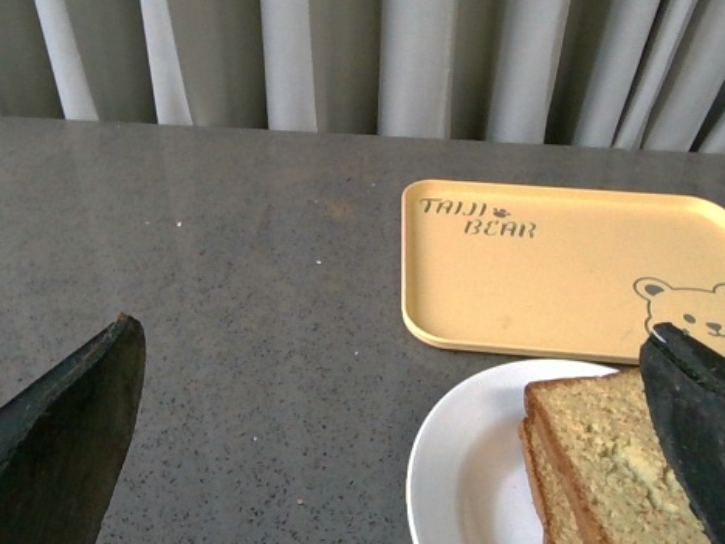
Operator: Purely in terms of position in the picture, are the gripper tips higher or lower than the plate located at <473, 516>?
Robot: higher
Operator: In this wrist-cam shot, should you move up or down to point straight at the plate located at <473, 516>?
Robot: down
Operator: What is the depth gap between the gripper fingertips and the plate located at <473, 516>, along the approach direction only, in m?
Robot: 0.124
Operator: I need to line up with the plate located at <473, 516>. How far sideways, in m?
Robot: right 0.067
